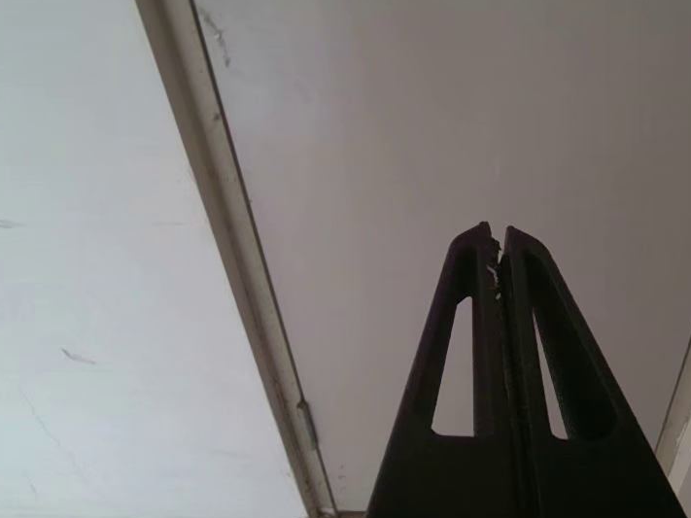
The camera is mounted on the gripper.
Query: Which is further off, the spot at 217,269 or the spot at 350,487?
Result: the spot at 350,487
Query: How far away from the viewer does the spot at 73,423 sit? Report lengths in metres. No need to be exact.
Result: ~0.94 metres
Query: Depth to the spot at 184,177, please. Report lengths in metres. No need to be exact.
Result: ~0.64 metres
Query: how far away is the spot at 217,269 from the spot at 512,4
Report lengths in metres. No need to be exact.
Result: ~0.41 metres
